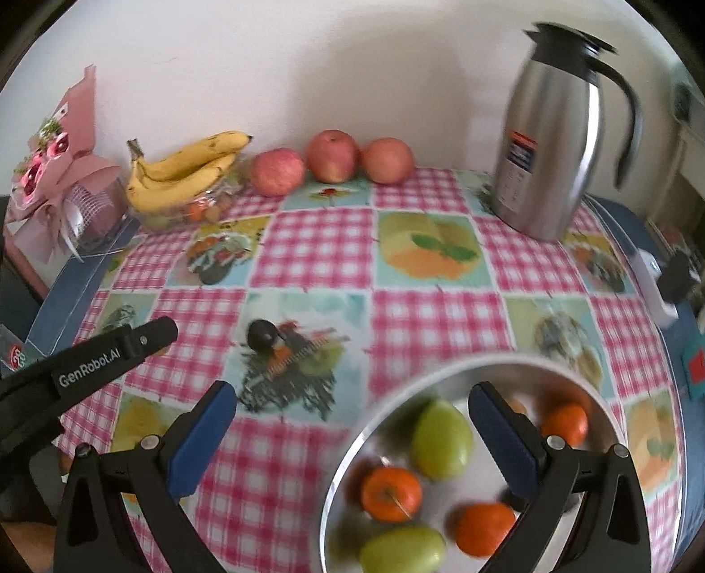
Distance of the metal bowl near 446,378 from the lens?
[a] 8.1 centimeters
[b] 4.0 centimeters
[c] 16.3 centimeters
[c] 16.3 centimeters
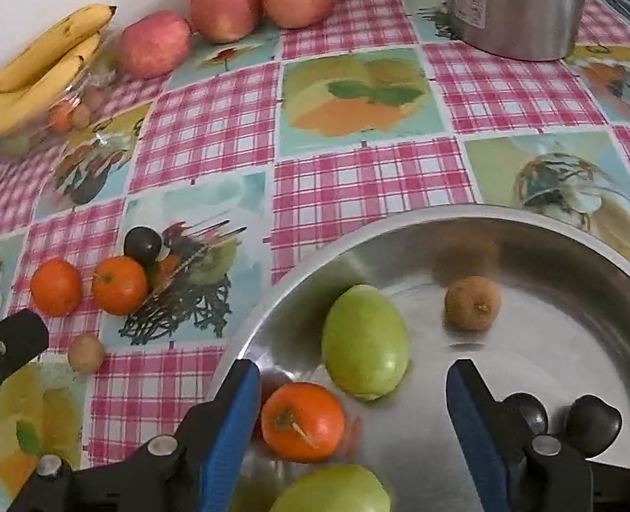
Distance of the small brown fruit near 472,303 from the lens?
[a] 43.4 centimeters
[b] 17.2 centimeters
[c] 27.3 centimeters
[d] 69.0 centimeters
[b] 17.2 centimeters
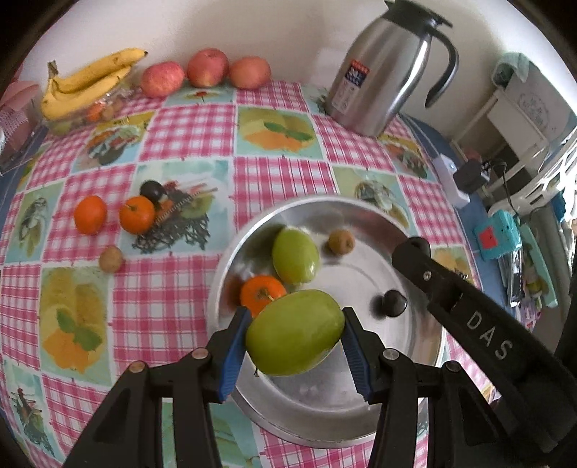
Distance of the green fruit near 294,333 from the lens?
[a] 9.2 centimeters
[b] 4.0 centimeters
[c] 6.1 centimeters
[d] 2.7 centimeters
[a] 9.2 centimeters
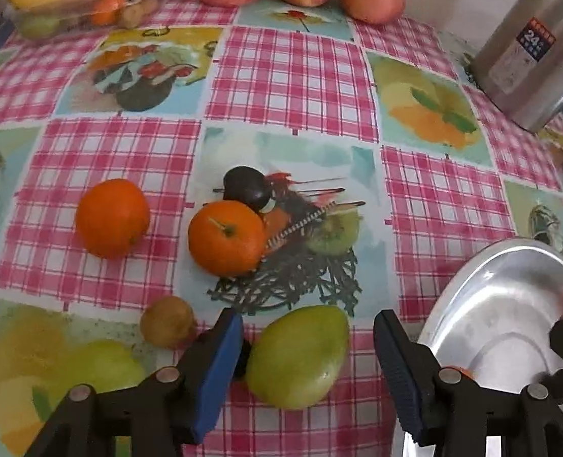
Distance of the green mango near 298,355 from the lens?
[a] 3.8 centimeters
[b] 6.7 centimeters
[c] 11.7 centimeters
[c] 11.7 centimeters
